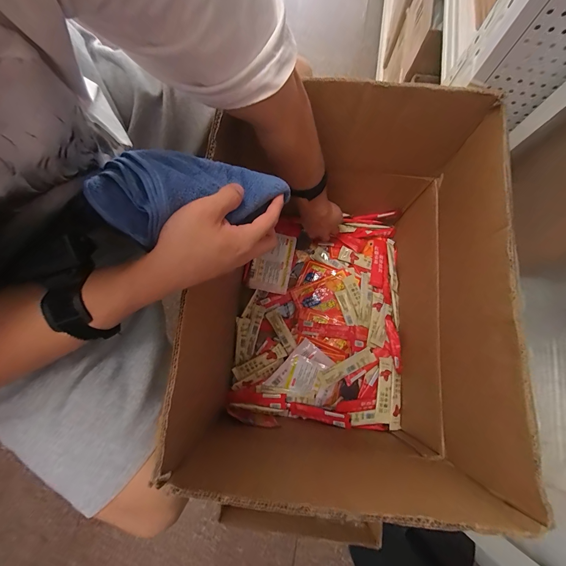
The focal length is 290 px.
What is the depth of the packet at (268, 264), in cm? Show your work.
Edge pixels: (277, 233), (265, 291)
Real span ≈ 15.1 cm
Span in the image = √((277 - 265)² + (291 - 233)²) = 59 px
Depth = focal length × real span / span in the image = 290 × 15.1 / 59 = 74.2 cm
